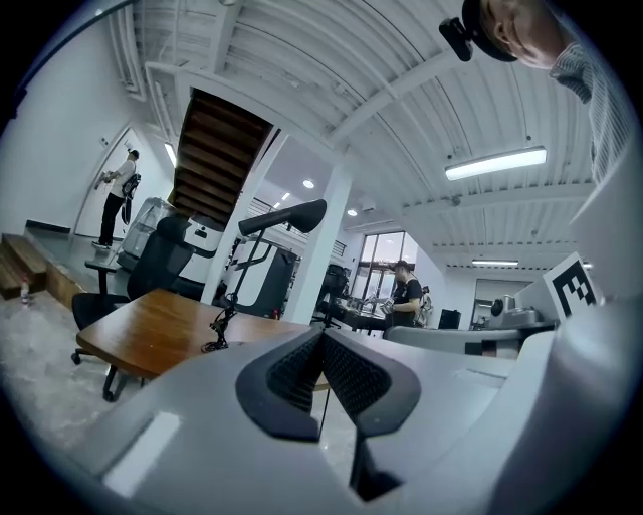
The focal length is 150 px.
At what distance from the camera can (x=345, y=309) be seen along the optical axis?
66.72 inches

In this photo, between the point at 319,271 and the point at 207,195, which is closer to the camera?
the point at 319,271

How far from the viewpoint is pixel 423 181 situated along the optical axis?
1.893 metres

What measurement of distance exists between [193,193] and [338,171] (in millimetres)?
2609

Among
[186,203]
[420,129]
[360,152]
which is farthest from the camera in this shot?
[186,203]

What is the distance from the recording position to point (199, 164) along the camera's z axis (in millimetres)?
1889

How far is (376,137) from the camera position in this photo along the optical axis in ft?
5.107

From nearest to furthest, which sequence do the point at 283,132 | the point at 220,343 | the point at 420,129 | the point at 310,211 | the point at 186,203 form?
1. the point at 220,343
2. the point at 310,211
3. the point at 420,129
4. the point at 283,132
5. the point at 186,203

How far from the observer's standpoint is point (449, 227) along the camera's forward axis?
268.9 cm

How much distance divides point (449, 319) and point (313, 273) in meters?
3.198

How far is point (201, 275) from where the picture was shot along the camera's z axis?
65.55 inches

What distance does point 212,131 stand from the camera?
5.076ft

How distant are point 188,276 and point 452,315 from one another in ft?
15.390

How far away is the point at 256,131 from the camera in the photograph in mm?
1657

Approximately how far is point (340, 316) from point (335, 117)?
94.95 inches

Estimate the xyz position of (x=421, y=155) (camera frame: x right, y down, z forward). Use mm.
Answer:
(1292, -1295, 1536)

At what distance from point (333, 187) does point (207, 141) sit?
6.609 feet

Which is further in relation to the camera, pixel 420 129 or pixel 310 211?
pixel 420 129

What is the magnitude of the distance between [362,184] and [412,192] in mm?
917

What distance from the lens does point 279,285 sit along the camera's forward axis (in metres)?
1.772

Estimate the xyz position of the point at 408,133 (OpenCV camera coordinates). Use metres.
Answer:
(1.015, -1.428, 1.337)

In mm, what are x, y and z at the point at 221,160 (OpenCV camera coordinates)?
(-1575, -1509, 1914)
